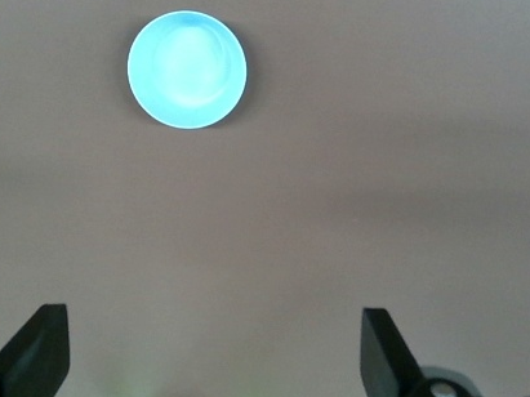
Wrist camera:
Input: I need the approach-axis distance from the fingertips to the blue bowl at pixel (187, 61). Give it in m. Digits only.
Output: 0.391
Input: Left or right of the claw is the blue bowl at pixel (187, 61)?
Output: left
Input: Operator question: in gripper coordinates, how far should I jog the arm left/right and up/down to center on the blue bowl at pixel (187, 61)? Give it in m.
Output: 0.055 left, then 0.098 up
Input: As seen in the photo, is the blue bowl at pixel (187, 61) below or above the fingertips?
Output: above
